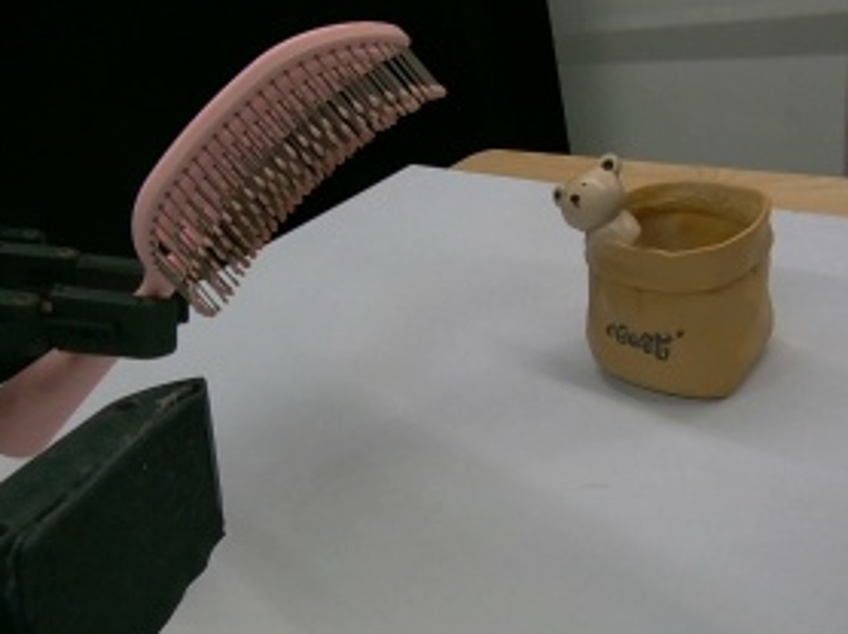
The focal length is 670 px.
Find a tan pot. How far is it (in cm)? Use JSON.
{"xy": [678, 294], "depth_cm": 26.7}
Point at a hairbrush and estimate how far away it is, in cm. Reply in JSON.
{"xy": [327, 89], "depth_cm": 21.3}
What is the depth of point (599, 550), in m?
0.247
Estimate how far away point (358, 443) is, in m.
0.337
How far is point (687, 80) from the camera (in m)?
1.481
